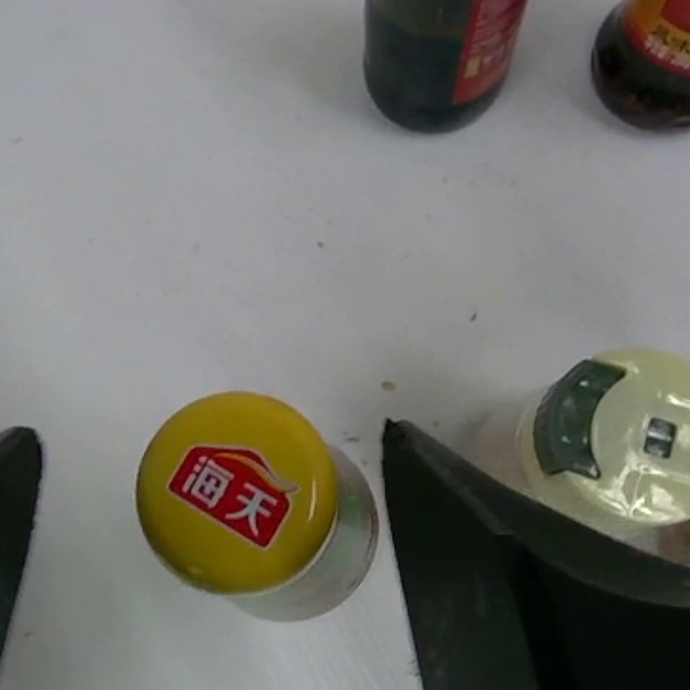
Distance from the fingertips to the yellow-capped jar located at 256,512: 3.4 cm.
